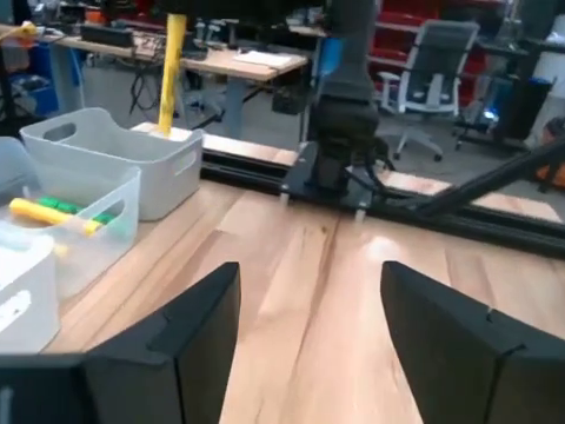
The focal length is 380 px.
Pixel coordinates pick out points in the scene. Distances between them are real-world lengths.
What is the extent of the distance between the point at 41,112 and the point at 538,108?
399.9 centimetres

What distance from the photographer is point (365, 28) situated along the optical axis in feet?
1.458

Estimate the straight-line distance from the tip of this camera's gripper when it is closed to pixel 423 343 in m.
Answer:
0.036

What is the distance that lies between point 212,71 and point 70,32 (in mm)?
862

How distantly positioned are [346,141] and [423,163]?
282.2cm

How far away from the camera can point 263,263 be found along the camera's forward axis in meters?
0.419

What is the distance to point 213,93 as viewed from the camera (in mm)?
3388

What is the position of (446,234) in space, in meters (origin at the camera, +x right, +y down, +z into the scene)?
(0.220, 0.031, 0.510)

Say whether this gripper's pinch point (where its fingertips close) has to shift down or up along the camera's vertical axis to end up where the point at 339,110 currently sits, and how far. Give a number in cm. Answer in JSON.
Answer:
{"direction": "up", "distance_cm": 14.7}

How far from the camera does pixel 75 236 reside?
1.049ft

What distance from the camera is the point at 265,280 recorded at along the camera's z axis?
0.394 m

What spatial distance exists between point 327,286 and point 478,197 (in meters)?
0.234

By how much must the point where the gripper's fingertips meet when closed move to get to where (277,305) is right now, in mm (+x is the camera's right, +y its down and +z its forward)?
(-15, 70, 256)

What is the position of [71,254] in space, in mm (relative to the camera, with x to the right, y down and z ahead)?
(-180, 37, 321)

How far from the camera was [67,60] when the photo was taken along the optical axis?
96.06 inches

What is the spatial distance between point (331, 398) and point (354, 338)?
66 mm

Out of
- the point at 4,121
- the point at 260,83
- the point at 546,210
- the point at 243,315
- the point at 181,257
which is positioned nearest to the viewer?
the point at 243,315

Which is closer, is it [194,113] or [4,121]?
[4,121]

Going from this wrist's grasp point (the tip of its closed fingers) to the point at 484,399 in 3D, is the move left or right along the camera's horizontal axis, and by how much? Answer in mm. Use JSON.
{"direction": "right", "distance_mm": 24}

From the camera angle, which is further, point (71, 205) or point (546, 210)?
point (546, 210)

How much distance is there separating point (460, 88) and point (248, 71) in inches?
100.60

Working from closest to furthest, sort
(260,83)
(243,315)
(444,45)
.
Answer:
(243,315) → (260,83) → (444,45)

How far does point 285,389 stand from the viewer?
289 mm

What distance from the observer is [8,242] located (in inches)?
11.41

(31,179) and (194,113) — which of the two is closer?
(31,179)

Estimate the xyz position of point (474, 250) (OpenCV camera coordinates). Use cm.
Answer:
(24.6, 4.9, 48.7)

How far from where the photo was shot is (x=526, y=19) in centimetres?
312.7
